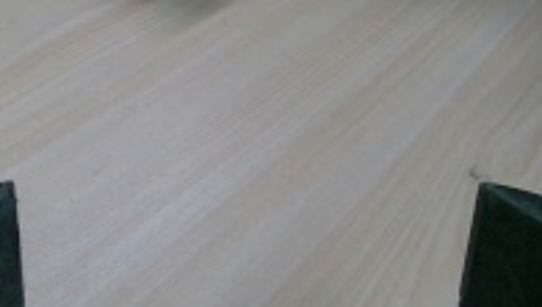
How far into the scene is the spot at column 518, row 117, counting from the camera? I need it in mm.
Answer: 269 millimeters.
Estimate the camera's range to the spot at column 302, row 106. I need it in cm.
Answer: 23.0 centimeters.
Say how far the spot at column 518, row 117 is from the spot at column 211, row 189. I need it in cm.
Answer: 14.8 centimeters.
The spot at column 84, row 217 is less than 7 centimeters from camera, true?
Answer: No.
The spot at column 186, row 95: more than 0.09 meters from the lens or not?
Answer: Yes.
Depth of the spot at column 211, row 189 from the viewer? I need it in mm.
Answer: 190 millimeters.
